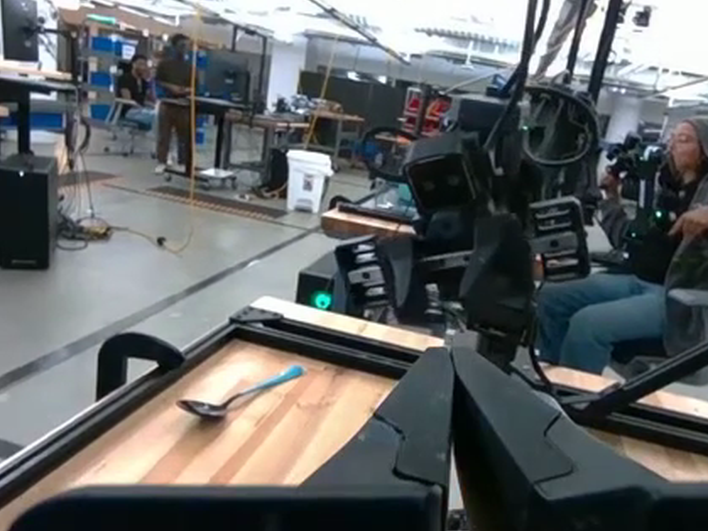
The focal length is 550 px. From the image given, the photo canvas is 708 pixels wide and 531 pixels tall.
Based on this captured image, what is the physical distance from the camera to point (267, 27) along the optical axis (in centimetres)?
538.2

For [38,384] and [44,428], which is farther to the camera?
[38,384]

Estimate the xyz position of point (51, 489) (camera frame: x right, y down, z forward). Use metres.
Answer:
(-0.254, 0.189, 0.477)

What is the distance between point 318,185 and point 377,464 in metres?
5.469

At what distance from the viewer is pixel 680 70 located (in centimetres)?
461.0

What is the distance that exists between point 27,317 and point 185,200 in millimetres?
2877

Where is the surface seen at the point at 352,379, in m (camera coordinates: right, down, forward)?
(-0.001, 0.154, 0.739)

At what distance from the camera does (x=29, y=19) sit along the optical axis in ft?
13.084

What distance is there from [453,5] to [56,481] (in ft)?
17.315

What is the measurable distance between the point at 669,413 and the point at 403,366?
372 mm

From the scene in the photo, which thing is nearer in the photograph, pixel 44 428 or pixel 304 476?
pixel 304 476

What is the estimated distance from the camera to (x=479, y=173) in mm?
400

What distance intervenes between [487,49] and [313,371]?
4.930 meters

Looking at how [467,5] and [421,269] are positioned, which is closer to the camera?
[421,269]

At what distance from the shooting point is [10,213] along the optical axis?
3.383 metres

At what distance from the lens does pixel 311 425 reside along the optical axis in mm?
622

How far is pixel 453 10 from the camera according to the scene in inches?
195.77

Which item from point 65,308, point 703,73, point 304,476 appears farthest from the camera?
point 703,73

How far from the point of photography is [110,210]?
16.106 ft

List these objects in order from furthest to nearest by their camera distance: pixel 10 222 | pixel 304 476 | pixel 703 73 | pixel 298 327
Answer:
pixel 703 73
pixel 10 222
pixel 298 327
pixel 304 476

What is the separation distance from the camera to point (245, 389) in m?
0.678

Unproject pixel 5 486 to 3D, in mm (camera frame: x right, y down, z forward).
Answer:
(-280, 178, 460)

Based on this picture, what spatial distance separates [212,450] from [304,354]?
0.821ft
